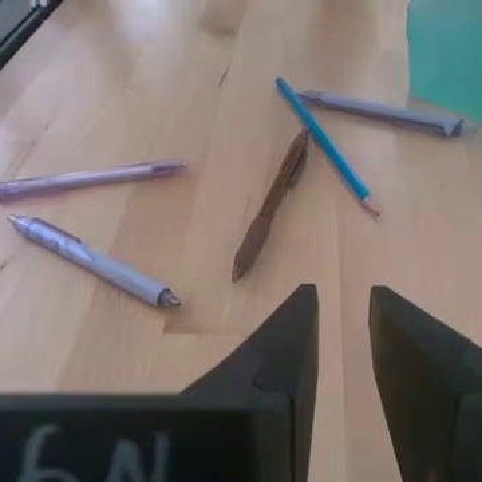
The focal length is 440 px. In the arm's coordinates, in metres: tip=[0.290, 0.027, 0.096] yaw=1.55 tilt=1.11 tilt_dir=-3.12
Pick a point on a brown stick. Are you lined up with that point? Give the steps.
Brown stick: at (271, 208)
Where the gripper would land if lowered vertically: (348, 452)
Gap right in the image ~ -0.041 m
Gap up in the image ~ 0.146 m
Image right, in the arm's axes = (cos(yaw), sin(yaw)) = (cos(1.55), sin(1.55)) = (0.021, 1.000)
Image up, in the arm's axes = (-sin(yaw), cos(yaw)) = (-1.000, 0.021)
Move = gap right * image right + gap up * image up = -0.041 * (0.021, 1.000) + 0.146 * (-1.000, 0.021) = (-0.147, -0.038) m
Goal = tip + move = (0.290, 0.027) + (-0.147, -0.038) = (0.143, -0.011) m
Distance to move = sqrt((-0.147)**2 + (-0.038)**2) = 0.152 m
Lined up (within 0.02 m)? 0.152 >= 0.02, so no
